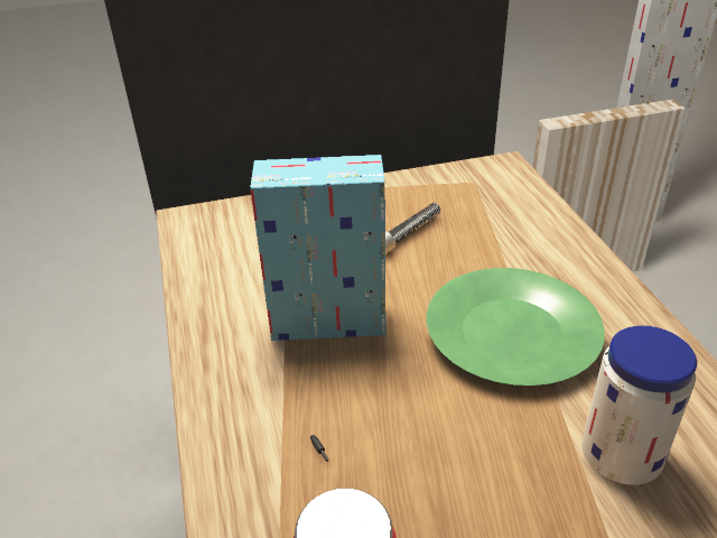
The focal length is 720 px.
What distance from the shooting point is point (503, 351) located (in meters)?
0.83

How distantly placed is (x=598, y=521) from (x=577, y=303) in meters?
0.29

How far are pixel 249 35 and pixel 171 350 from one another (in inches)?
20.36

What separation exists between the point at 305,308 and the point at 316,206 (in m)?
0.14

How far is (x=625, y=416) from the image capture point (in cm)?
63.8

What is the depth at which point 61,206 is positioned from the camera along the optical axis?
2688mm

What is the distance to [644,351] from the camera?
633 mm

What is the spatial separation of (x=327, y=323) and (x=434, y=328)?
0.415ft

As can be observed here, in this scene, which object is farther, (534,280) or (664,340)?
(534,280)

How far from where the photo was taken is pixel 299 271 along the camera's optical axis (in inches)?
31.61

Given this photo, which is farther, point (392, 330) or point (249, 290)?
point (249, 290)

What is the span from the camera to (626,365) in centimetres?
62.0

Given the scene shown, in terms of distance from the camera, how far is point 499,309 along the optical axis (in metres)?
0.89

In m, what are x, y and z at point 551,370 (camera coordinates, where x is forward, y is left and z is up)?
(0.798, -0.216, -0.113)

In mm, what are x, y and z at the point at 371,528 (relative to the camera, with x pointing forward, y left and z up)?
(538, -10, -195)

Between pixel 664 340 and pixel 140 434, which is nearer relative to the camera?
pixel 664 340

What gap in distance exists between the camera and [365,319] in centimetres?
85.1
